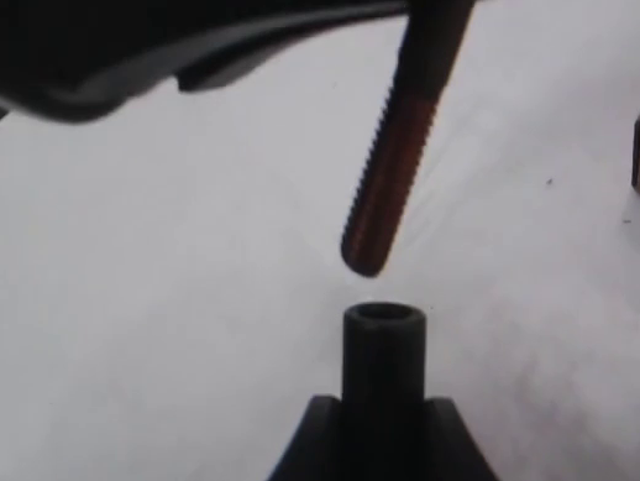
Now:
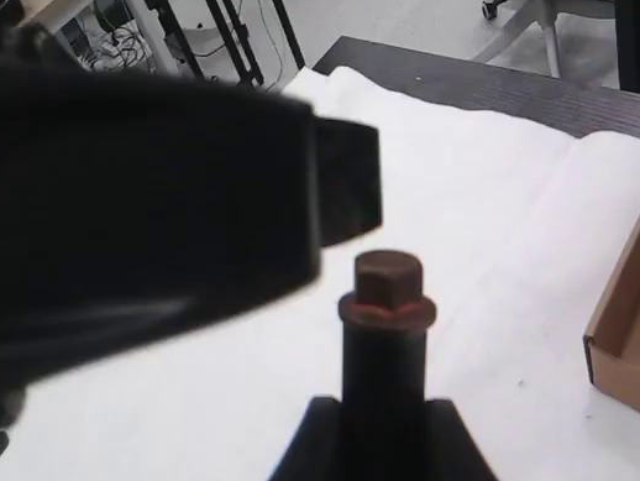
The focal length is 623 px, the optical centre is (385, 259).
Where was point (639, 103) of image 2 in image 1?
out of view
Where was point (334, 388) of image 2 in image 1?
[329, 188]
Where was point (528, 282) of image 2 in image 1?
[563, 82]
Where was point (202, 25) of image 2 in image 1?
out of view
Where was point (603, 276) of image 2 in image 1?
out of view
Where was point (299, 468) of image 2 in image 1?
on the gripper
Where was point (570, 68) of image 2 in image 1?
out of view
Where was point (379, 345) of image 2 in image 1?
moved
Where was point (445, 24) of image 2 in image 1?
out of view
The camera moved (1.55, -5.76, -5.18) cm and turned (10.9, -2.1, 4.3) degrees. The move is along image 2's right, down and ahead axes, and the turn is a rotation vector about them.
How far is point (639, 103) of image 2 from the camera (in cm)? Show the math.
Same point in image 1: out of view, so can't triangulate
Depth by eye ≈ 51.4 cm
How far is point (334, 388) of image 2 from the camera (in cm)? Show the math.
Same point in image 1: (329, 188)
Lens distortion: small
Without the rotation = (329, 188) rotated by (-10.9, 2.1, -4.3) degrees = (351, 310)
Parallax in y = 310 - 388 = -78 px
Pixels from centre = 310 - 259 = 51 px
Depth = (focal length · move down - pixels from centre · move ahead) / parallax = (623 · (-5.76) - 51 · (-5.18)) / (-78) = (-3588.48 - (-264.18)) / (-78) = -3324.3 / (-78) = 42.6 cm
